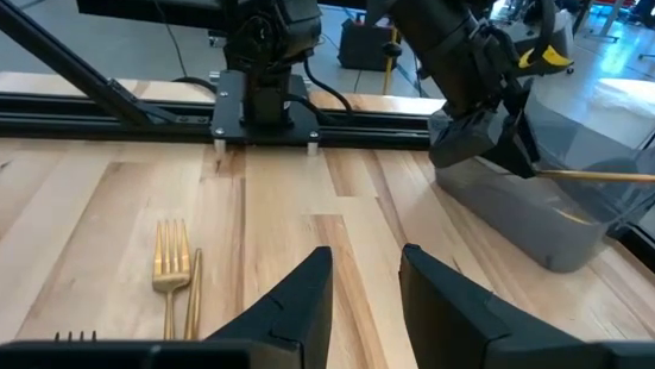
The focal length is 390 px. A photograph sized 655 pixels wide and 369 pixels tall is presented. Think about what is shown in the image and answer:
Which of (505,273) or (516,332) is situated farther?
(505,273)

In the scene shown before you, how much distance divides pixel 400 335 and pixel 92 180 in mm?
314

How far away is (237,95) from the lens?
50.9 cm

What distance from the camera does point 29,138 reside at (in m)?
0.415

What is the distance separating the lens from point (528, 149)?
0.367m

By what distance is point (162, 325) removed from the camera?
10.04 inches

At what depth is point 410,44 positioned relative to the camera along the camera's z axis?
0.338 metres

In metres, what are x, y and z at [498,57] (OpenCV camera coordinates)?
(0.140, -0.104, 0.315)

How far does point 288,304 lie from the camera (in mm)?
70

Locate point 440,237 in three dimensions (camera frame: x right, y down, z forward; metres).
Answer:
(0.109, 0.051, 0.368)

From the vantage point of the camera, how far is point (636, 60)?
3.852m

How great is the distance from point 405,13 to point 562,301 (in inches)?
10.78

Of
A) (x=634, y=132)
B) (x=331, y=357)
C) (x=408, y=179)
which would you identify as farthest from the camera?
(x=634, y=132)

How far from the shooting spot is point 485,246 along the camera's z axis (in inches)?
14.34

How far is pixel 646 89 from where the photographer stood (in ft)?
5.947

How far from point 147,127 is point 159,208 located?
124 millimetres

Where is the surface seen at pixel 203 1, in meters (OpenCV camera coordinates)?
(-0.244, -0.360, 0.772)

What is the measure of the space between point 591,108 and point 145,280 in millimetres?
2162

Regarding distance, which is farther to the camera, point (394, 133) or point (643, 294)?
point (394, 133)

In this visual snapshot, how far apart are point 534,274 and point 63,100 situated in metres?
0.534

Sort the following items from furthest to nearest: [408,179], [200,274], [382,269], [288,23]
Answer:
1. [408,179]
2. [288,23]
3. [382,269]
4. [200,274]

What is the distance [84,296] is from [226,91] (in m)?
0.323

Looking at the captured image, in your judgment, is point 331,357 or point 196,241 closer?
point 331,357
